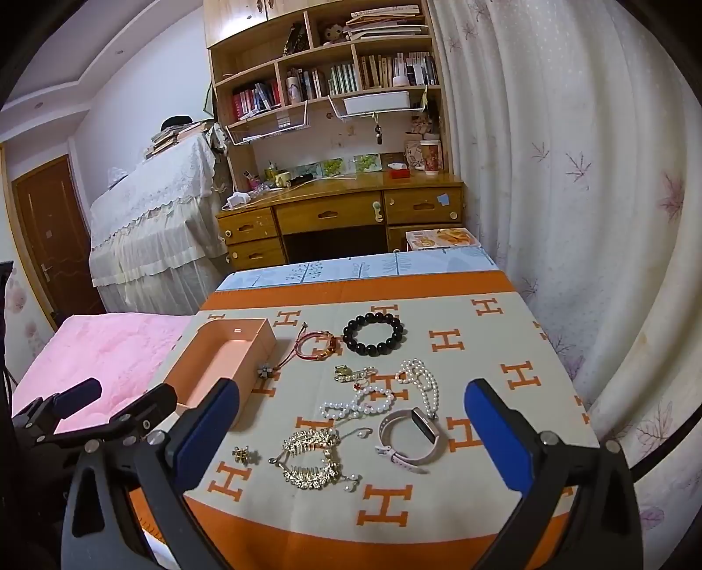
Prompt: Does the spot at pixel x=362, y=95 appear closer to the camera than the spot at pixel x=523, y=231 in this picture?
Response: Nope

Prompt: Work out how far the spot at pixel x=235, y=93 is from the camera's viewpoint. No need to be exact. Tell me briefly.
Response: Roughly 113 cm.

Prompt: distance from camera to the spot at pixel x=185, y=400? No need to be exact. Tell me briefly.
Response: It's about 33 cm away.

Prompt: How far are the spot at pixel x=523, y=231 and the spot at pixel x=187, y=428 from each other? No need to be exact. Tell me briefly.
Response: That's roughly 72 cm.

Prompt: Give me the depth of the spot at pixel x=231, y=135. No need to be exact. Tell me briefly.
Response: About 115 cm.

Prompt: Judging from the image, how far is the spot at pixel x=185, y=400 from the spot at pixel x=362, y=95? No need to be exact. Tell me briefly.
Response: ~137 cm

